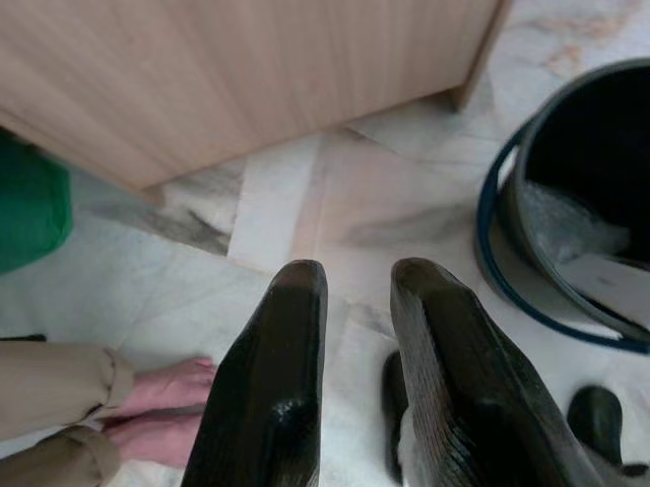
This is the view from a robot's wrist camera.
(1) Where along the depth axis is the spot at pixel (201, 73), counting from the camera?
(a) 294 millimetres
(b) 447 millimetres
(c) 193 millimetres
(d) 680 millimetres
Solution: b
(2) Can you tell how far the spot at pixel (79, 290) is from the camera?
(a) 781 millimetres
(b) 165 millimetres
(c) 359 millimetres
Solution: a
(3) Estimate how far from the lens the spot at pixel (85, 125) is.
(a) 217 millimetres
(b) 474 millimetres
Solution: b
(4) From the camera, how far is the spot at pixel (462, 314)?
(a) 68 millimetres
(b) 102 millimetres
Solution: a
